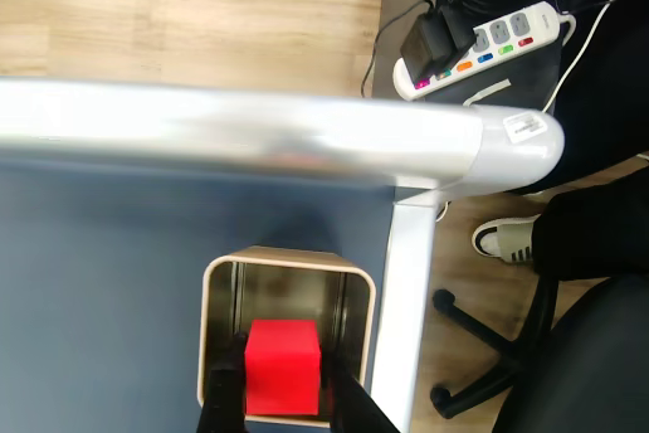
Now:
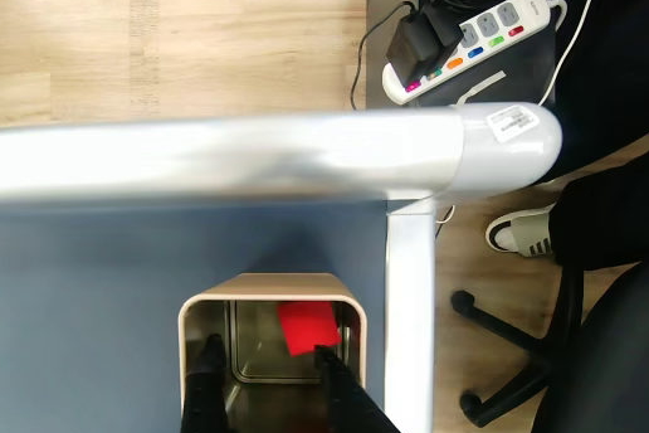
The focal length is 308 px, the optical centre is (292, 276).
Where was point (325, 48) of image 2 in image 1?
[336, 35]
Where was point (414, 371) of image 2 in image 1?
[400, 351]
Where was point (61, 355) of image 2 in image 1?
[63, 309]
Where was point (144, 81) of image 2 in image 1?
[148, 46]
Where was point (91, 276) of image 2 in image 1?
[99, 235]
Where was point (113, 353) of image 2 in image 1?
[116, 311]
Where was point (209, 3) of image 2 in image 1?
out of view
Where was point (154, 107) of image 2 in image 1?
[156, 75]
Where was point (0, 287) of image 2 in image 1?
[6, 238]
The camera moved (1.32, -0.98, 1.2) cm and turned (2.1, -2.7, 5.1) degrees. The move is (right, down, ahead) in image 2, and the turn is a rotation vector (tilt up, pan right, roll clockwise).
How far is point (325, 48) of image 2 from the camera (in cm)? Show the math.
In image 1: (336, 35)
Lens distortion: small
Corrected for the turn = (336, 35) rotated by (-2.1, 2.7, -5.1) degrees = (329, 48)
Disparity in x = 329 - 325 = 4 px, too small to triangulate
Estimated depth ≈ 87.3 cm
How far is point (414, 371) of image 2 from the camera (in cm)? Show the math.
In image 1: (400, 351)
Lens distortion: small
Corrected for the turn = (400, 351) rotated by (-2.1, 2.7, -5.1) degrees = (425, 354)
Disparity in y = 354 - 371 = -17 px
Pixels from centre = 354 - 276 = 78 px
Depth = (focal length · move down - pixels from centre · move ahead) / disparity = (308 · (-0.98) - 78 · 1.2) / (-17) = (-301.84 - 93.6) / (-17) = -395.44 / (-17) = 23.3 cm
